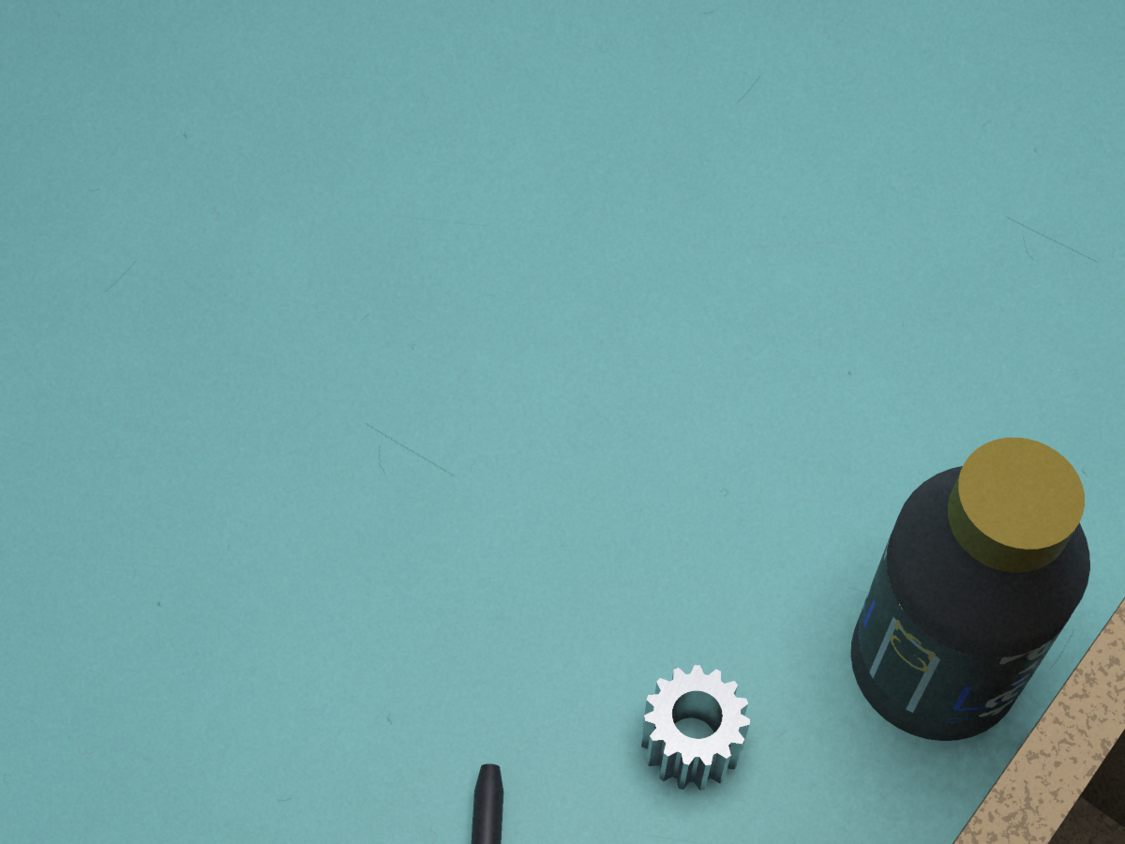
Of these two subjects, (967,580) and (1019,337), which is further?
(1019,337)

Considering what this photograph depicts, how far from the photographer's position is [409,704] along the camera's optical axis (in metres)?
0.503

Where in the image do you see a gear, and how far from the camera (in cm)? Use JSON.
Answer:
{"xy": [702, 706], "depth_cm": 49.2}

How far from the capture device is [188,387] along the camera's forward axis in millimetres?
554

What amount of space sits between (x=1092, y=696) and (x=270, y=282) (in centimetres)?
36.1

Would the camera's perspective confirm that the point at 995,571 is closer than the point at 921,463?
Yes

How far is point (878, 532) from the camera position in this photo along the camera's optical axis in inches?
20.90

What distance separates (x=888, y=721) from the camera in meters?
0.501

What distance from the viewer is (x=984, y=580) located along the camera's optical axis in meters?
0.427

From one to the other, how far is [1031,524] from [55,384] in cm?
30.6

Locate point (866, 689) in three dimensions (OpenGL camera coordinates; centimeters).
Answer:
(8.7, -7.6, -50.1)

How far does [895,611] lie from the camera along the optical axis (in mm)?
455

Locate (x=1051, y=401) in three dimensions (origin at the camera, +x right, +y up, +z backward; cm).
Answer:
(15.4, 0.6, -55.4)

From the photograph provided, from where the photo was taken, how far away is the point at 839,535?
0.530m

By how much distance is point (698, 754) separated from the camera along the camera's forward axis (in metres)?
0.474

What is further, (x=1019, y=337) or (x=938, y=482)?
(x=1019, y=337)

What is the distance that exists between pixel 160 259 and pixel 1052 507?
305 millimetres

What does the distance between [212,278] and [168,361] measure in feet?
0.111
